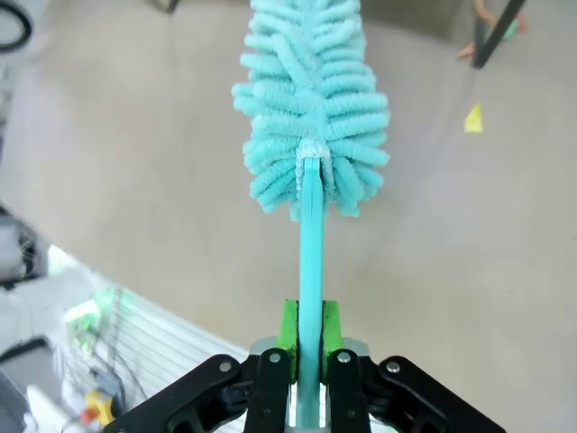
How much farther than the spot at [302, 410] is the spot at [510, 337] from the camera? Use millimeters. Format: JSON

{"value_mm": 177}

Relative to the camera, is the spot at [36, 353] nearer than the spot at [489, 337]? Format: JSON

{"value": false}

Tell me how far into the scene the spot at [553, 161] sits, measured from the camera. Use millimeters. Format: JSON

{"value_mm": 263}

Depth check: which is nearer the camera, the spot at [22, 269] or the spot at [119, 310]? Format: JSON

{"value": "spot at [119, 310]"}

